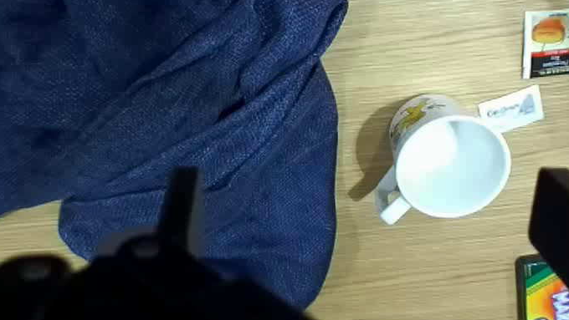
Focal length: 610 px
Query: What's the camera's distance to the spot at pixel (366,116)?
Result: 607 mm.
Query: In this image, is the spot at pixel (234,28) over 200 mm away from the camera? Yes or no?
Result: Yes.
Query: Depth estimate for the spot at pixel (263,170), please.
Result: 573 mm.
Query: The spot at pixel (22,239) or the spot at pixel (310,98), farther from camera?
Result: The spot at pixel (22,239).
